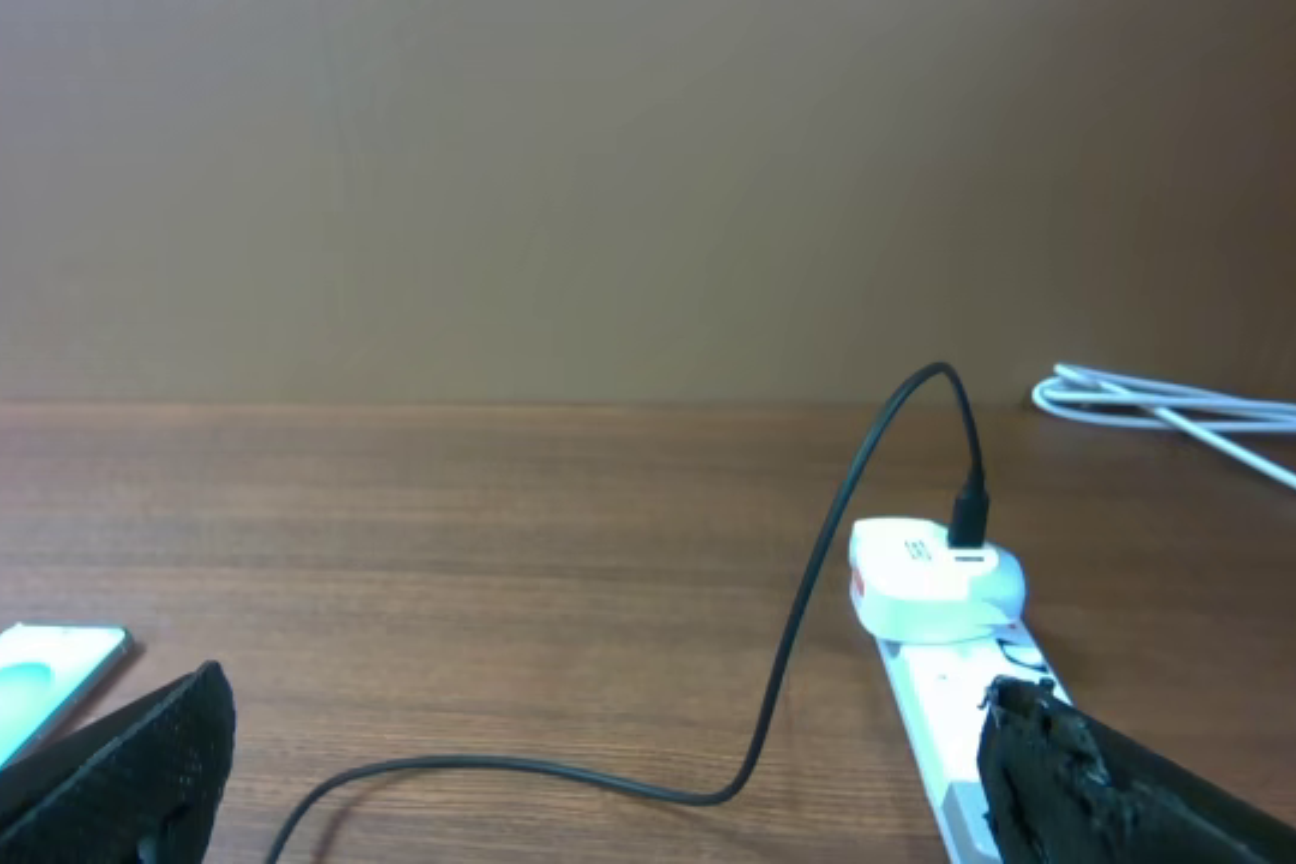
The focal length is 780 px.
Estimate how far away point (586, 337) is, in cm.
62.8
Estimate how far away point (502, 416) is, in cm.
62.5
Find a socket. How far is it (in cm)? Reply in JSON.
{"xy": [942, 649], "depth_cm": 33.2}
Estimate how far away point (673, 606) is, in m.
0.406
